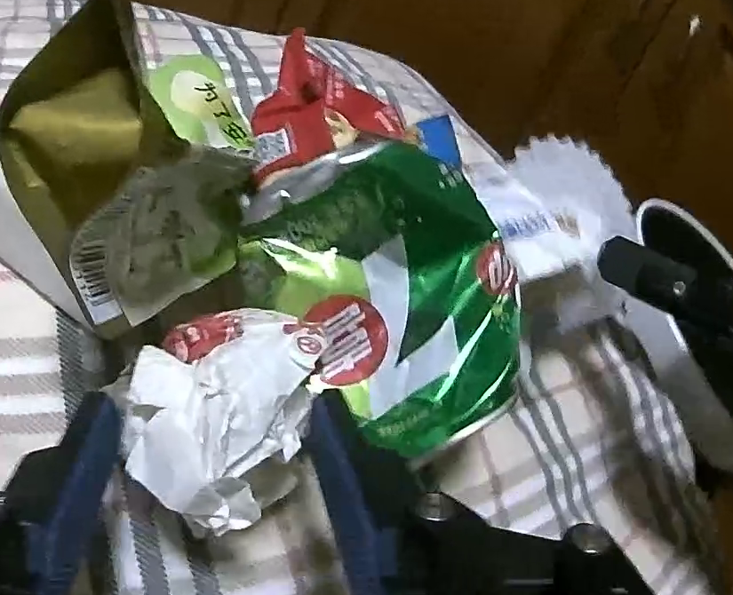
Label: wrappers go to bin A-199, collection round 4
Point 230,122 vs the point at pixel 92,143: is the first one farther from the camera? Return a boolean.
true
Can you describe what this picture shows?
A dark gripper reaches toward a pile of crumpled and opened food wrappers, including green, red and white ones, lying on plaid fabric.
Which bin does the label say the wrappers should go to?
The label says they go to bin A-199.
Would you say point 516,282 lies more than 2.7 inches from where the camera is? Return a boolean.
true
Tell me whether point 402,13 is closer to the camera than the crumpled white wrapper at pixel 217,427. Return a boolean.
false
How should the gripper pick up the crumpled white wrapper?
Pinch it gently from both sides.
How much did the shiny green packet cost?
Can't tell from the photo.
